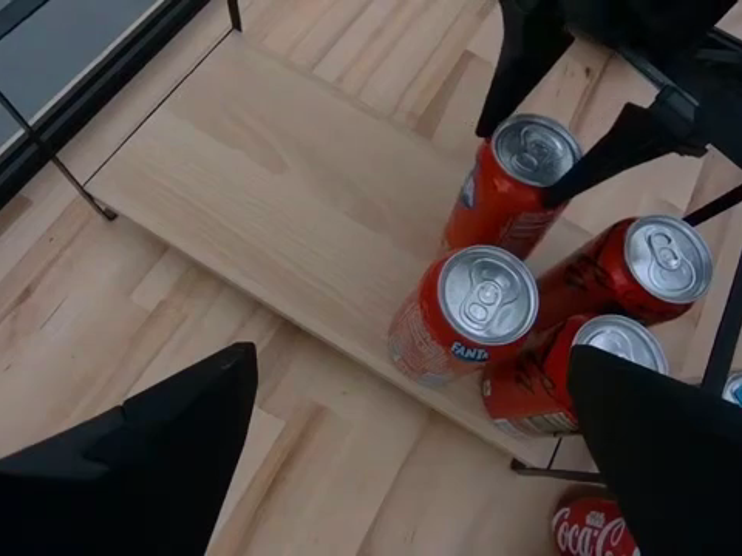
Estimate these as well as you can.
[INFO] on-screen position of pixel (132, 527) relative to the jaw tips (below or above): below
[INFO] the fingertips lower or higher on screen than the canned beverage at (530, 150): lower
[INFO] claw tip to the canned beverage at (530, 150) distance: 226 mm
